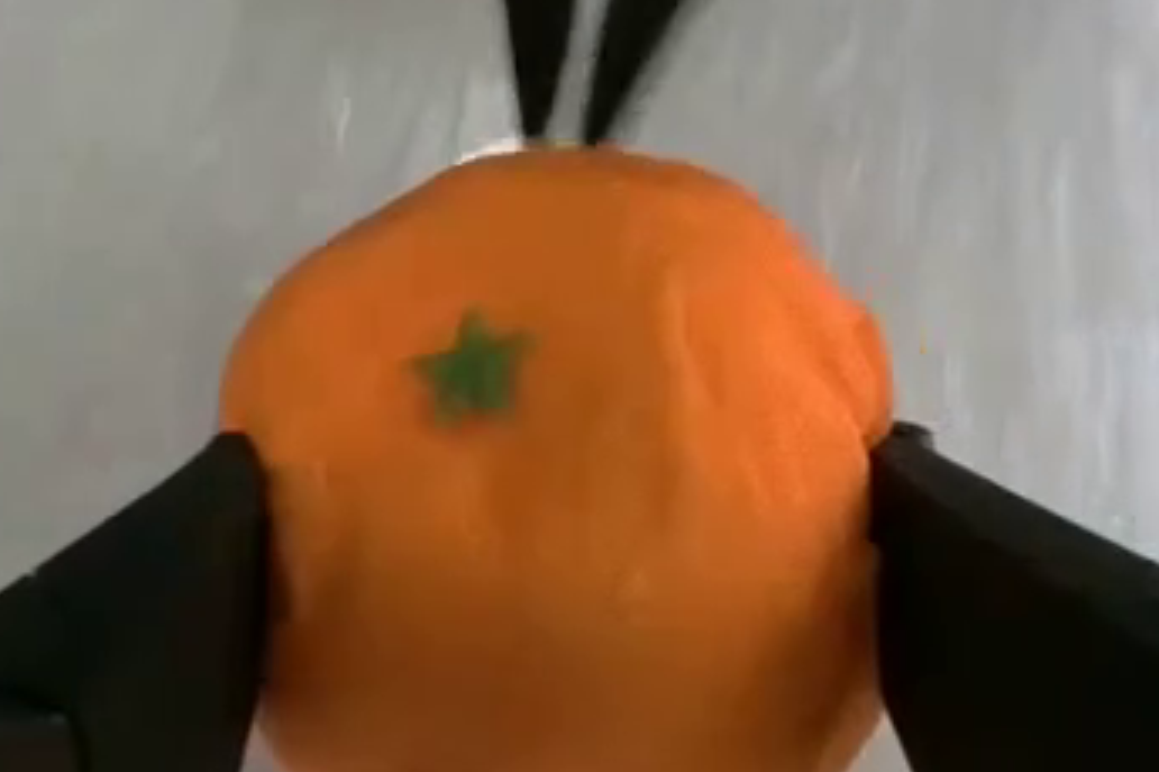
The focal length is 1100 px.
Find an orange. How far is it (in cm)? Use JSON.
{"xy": [557, 534], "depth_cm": 8.6}
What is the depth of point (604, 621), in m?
0.083
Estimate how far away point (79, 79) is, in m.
0.184
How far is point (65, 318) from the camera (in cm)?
16.1
